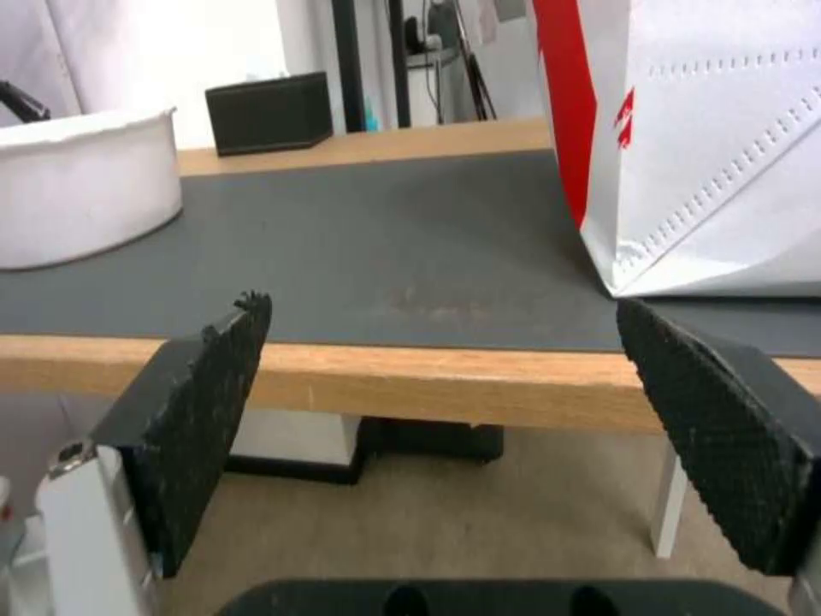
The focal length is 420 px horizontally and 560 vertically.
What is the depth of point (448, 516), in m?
1.114
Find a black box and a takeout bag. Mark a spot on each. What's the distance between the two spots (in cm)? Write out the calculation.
Black box: at (274, 114), depth ≈ 77.4 cm
Takeout bag: at (685, 103), depth ≈ 22.0 cm
Gap in the image plane ≈ 44.2 cm
Depth gap = 77.4 - 22.0 = 55.4 cm
Distance = √(gap in the image plane² + depth gap²) = √(44.2² + 55.4²) = 70.9 cm
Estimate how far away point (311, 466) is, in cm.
127.0
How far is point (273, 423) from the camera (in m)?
1.270
